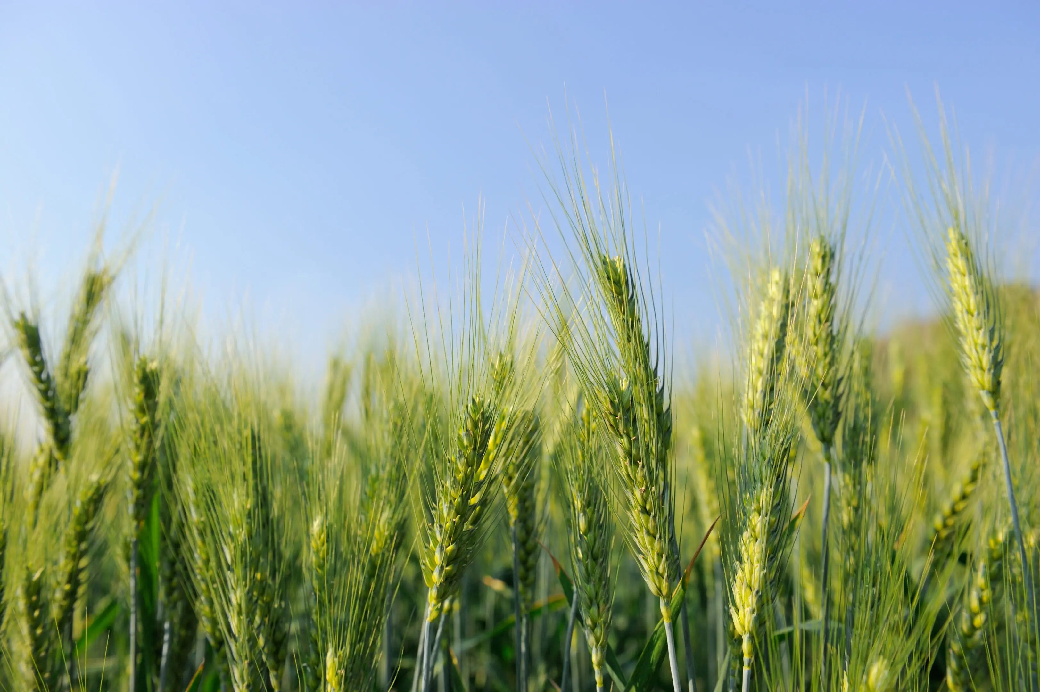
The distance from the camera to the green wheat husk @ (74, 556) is 33.7 cm.
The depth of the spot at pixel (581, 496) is 27.2 cm.
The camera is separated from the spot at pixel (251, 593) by 27.3 cm.
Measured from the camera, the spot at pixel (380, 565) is 28.2 cm away.
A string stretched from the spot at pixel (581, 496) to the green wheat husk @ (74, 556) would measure 23.9 cm.
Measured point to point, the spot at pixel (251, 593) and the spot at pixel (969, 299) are 32.4 cm apart.
